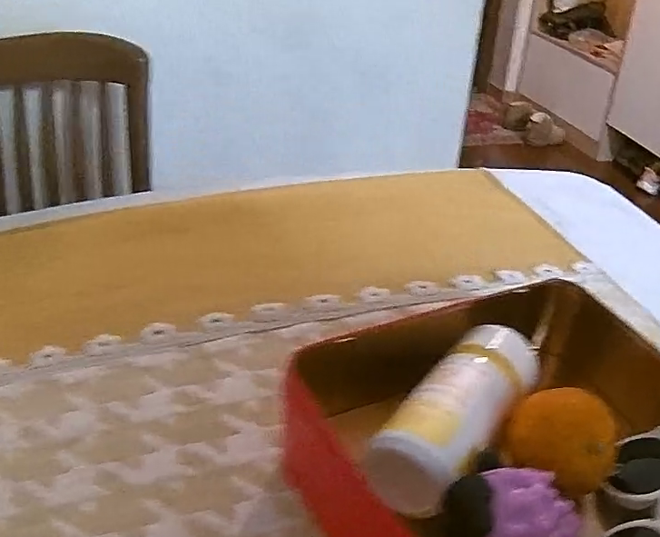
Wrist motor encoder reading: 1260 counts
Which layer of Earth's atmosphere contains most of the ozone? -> The stratosphere
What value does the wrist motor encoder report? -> The wrist motor encoder reports 1260 counts.
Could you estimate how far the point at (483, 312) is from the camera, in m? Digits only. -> 0.354
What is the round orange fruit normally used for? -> Eating or making juice
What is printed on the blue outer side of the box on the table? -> The box's outer side is red.
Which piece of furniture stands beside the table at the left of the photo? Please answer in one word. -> Chair
